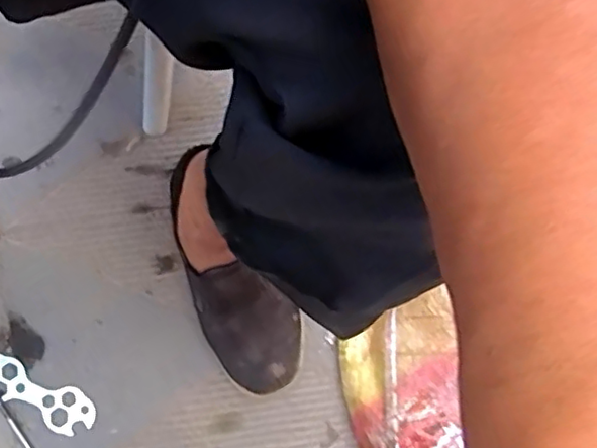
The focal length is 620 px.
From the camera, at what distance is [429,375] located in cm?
58.5

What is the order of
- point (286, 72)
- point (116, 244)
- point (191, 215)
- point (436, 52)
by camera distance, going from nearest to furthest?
point (436, 52)
point (286, 72)
point (191, 215)
point (116, 244)

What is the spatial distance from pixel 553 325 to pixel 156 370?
55.5cm

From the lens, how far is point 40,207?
621 mm

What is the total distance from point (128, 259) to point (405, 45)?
20.58 inches

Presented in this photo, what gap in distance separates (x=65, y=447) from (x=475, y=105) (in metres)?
0.560

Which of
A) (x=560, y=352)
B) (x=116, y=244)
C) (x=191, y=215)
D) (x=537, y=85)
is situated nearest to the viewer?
(x=560, y=352)

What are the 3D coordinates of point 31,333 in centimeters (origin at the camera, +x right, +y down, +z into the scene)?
(-27.0, 11.0, 58.6)

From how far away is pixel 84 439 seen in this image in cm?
56.7

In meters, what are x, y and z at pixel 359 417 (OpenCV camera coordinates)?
(0.056, 0.186, 0.599)

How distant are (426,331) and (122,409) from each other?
30.4 centimetres

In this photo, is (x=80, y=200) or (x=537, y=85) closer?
(x=537, y=85)

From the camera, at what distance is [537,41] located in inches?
4.69

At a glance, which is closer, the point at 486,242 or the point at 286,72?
the point at 486,242

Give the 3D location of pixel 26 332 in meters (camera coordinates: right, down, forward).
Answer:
(-0.275, 0.109, 0.585)

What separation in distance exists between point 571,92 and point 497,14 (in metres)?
0.025

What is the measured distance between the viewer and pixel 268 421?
0.611 metres

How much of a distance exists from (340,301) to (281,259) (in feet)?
0.168

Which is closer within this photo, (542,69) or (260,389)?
(542,69)

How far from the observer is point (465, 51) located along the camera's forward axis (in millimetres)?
131

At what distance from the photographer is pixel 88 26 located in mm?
692

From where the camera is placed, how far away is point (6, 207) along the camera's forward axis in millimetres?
614

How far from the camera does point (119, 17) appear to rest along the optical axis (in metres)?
0.687
